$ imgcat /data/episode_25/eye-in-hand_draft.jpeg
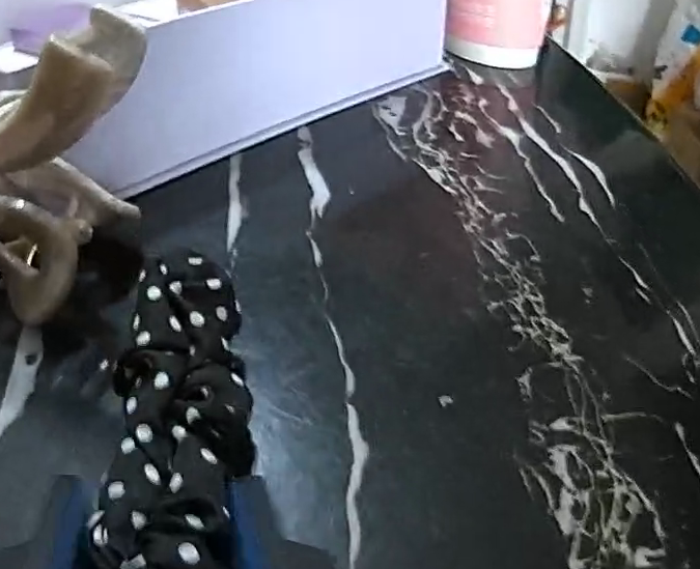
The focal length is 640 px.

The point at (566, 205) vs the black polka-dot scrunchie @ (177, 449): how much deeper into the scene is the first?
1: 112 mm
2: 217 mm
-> 1
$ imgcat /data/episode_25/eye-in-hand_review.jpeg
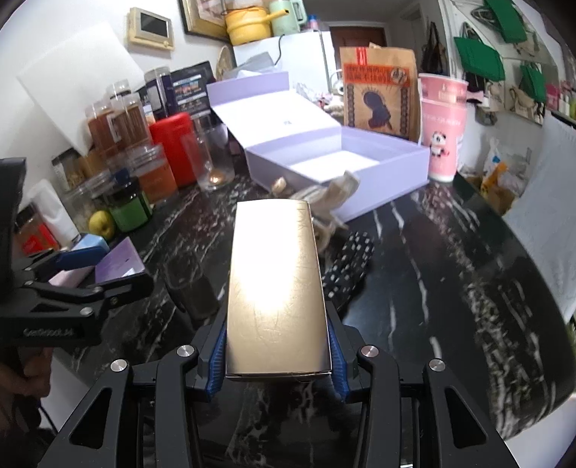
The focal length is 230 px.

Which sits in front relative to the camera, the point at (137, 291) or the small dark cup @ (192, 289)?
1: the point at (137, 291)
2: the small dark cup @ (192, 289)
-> 1
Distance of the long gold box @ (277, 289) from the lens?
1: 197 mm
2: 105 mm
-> 2
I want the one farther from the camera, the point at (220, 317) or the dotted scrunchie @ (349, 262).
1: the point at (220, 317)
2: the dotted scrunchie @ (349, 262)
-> 2
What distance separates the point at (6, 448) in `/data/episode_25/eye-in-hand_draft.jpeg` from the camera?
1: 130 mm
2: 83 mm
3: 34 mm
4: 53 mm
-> 1
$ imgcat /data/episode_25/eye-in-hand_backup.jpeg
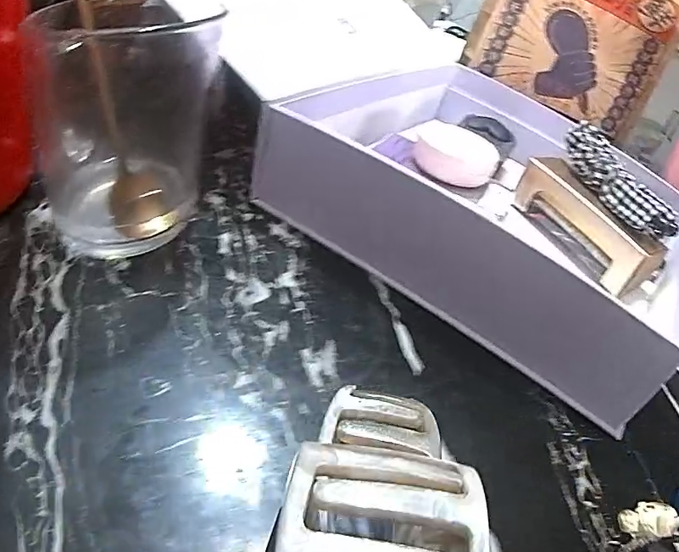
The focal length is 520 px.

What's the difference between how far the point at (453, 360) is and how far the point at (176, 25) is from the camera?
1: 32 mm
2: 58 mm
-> 2
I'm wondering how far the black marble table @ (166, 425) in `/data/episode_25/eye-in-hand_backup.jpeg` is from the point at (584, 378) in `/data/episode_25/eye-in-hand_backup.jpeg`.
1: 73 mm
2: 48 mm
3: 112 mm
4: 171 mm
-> 4
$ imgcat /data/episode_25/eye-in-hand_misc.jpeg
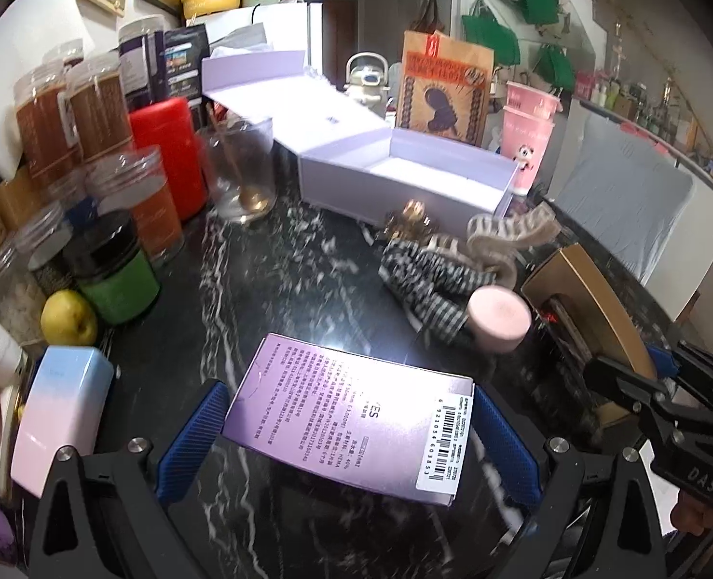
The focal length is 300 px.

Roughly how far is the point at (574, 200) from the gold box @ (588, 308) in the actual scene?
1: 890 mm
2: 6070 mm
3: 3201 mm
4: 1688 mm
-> 1
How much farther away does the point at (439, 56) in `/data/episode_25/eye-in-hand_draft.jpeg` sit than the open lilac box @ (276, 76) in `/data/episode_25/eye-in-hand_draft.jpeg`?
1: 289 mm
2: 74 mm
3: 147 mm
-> 2
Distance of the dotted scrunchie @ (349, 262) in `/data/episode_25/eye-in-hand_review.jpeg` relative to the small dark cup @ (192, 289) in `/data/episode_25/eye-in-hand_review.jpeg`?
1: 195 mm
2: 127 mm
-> 2
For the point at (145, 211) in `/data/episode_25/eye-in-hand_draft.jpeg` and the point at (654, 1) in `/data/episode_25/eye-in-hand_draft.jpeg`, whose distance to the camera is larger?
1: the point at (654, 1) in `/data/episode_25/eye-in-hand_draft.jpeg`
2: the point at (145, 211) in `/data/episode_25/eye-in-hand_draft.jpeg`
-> 1
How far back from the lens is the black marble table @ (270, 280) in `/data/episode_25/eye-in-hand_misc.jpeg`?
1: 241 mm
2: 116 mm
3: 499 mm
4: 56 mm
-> 1
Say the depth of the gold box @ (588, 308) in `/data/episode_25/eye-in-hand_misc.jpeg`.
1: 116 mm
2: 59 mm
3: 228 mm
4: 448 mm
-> 1
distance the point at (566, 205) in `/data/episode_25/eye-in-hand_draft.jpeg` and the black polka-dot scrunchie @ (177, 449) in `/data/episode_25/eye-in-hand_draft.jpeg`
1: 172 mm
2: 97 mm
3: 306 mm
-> 1
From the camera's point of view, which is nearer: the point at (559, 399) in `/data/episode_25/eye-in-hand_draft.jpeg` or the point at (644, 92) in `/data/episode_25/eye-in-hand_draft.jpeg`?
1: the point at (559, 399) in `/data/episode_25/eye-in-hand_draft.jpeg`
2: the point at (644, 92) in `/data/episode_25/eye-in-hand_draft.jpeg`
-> 1
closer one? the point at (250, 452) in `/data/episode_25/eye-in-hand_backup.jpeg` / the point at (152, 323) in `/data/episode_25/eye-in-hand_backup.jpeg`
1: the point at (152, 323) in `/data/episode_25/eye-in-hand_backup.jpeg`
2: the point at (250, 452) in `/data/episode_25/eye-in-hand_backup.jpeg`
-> 2
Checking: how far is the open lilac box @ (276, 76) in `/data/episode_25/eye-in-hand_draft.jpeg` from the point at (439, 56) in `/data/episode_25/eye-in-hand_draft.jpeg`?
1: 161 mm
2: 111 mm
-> 2
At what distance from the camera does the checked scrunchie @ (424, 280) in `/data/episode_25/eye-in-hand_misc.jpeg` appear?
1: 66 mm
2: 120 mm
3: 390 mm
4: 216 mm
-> 4
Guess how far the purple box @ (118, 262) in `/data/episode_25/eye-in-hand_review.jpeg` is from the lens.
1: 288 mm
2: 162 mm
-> 2
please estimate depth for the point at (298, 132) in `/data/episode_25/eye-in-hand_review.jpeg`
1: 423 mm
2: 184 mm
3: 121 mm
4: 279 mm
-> 1
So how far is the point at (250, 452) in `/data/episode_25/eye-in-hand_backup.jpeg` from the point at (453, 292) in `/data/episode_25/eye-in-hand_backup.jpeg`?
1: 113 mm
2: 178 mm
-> 1
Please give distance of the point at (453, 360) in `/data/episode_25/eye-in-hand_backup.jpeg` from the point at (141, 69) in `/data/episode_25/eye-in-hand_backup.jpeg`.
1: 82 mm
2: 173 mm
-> 2
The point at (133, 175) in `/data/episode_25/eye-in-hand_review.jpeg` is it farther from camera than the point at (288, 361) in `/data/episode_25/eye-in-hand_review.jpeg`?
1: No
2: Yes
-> 2
